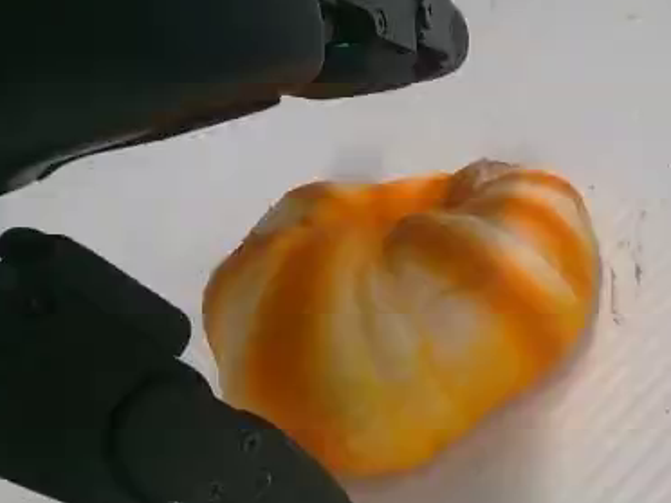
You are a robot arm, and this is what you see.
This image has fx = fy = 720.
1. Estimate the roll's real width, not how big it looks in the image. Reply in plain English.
My estimate is 98 millimetres.
